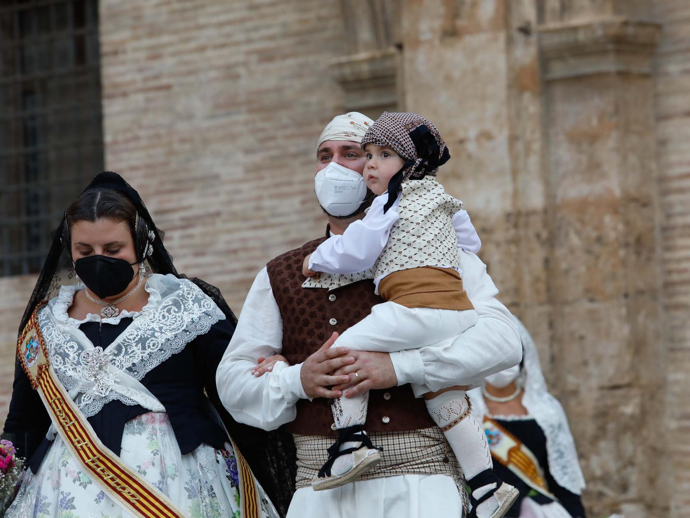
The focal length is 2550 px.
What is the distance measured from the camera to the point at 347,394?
6719mm

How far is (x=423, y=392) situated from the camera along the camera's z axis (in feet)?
22.5

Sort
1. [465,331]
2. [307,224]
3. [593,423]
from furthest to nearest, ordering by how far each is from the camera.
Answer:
[307,224], [593,423], [465,331]

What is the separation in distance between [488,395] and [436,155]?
16.4 ft

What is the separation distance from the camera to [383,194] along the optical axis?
699cm

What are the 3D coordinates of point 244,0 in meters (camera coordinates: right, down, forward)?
(-0.71, -1.83, 18.10)

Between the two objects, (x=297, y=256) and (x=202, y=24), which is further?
(x=202, y=24)

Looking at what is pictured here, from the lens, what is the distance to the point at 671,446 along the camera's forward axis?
15117 millimetres

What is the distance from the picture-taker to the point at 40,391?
792 cm

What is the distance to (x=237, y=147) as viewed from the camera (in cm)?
1800

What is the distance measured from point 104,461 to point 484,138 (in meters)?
7.76

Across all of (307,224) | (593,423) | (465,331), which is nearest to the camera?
(465,331)

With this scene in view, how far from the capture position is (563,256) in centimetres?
1493

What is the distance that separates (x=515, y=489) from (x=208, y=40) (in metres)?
11.6

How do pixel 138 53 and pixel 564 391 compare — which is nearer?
pixel 564 391

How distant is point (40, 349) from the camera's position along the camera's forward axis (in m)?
8.00

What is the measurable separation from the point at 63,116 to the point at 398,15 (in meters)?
4.94

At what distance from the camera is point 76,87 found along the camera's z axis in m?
20.0

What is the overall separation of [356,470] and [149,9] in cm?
1240

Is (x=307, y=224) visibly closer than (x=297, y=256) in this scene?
No

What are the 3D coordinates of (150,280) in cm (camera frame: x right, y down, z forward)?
(-63, 7, 823)

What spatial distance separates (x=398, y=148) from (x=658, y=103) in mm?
8691

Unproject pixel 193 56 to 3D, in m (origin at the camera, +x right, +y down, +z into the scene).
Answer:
(-1.09, -1.45, 18.33)
